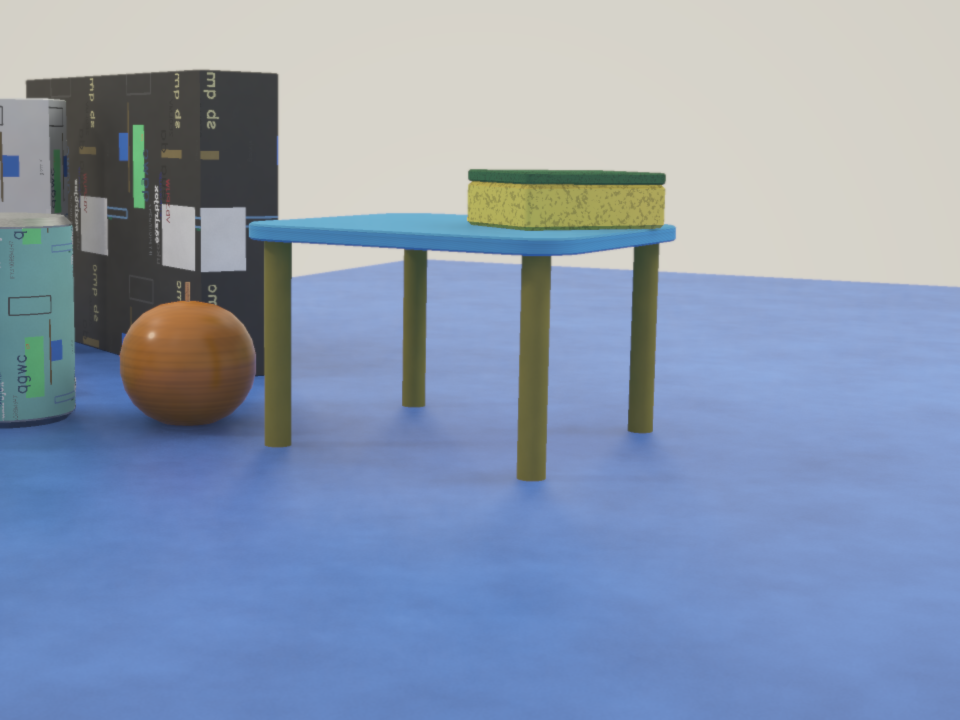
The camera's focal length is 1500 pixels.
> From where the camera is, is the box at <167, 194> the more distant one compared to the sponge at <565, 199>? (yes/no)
yes
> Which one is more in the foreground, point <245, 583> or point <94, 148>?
Point <245, 583> sits closer.
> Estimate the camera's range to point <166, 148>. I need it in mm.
Close to 971 millimetres.
